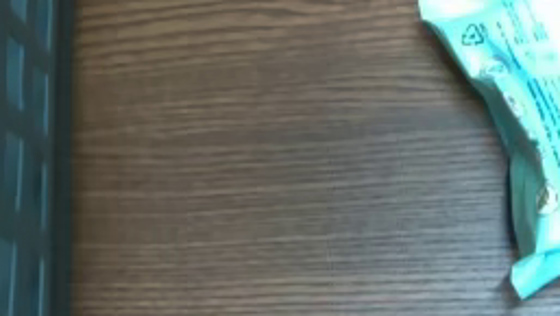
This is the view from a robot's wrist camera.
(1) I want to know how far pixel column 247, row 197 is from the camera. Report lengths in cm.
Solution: 30.1
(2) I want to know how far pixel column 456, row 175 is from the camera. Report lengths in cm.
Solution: 28.4
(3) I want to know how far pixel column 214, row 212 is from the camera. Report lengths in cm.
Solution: 30.2
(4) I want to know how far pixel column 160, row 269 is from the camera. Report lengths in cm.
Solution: 29.9
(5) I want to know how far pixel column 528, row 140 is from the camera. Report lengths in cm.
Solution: 24.9
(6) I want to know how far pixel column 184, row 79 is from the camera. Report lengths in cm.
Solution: 32.6
